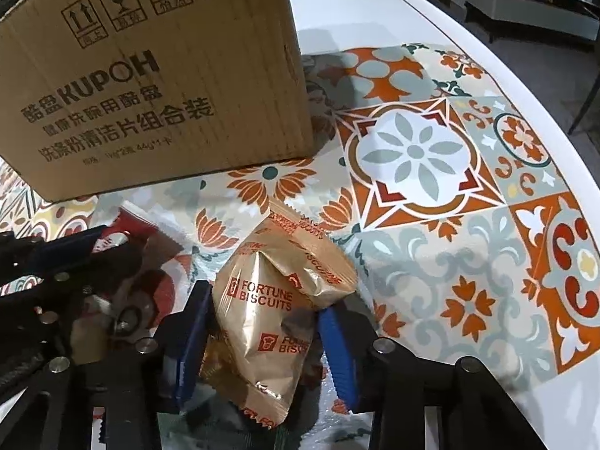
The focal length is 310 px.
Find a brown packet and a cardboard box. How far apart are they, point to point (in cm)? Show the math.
Brown packet: pixel (285, 272), depth: about 10.3 cm
Cardboard box: pixel (150, 61), depth: about 12.6 cm
Offset across the image: about 10.9 cm
Depth offset = 12.6 - 10.3 = 2.3 cm
Distance = sqrt(offset across the image^2 + depth offset^2) = sqrt(10.9^2 + 2.3^2) = 11.1 cm
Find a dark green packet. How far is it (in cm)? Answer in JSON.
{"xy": [211, 440], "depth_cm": 10.4}
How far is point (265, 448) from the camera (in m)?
0.098
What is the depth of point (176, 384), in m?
0.067
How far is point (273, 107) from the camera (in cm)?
15.3
